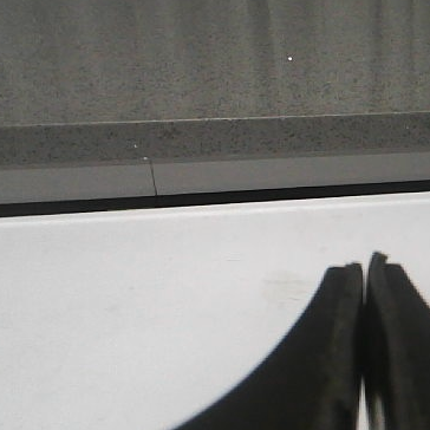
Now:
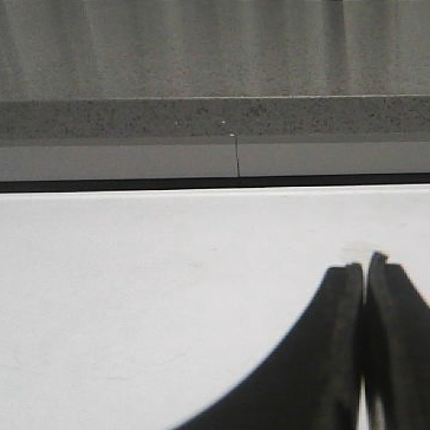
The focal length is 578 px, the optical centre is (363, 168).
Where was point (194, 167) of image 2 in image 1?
[107, 188]
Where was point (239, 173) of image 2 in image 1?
[156, 192]
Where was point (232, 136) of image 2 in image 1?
[145, 159]
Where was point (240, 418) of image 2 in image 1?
on the gripper
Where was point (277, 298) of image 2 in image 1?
[196, 345]
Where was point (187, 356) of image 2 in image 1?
[105, 422]
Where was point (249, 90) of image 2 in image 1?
[162, 110]
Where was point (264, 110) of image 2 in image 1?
[178, 133]
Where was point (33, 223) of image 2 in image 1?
out of view
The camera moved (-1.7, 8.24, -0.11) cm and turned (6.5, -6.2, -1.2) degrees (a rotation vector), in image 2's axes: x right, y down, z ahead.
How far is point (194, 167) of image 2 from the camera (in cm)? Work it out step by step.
Match in image 1: (107, 188)
Lens distortion: small
Without the rotation = (107, 188) rotated by (-6.5, 6.2, 1.2) degrees = (176, 247)
Disparity in y = 247 - 167 = 80 px
Pixels from centre = 247 - 168 = 79 px
Depth = (focal length * move down - pixels from centre * move ahead) / disparity = (578 * 8.24 - 79 * (-0.11)) / 80 = (4762.72 - (-8.69)) / 80 = 4771.41 / 80 = 59.6 cm
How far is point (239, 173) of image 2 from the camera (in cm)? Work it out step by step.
Match in image 1: (156, 192)
Lens distortion: small
Without the rotation = (156, 192) rotated by (-6.5, 6.2, 1.2) degrees = (221, 253)
Disparity in y = 253 - 173 = 80 px
Pixels from centre = 253 - 168 = 85 px
Depth = (focal length * move down - pixels from centre * move ahead) / disparity = (578 * 8.24 - 85 * (-0.11)) / 80 = (4762.72 - (-9.35)) / 80 = 4772.07 / 80 = 59.7 cm
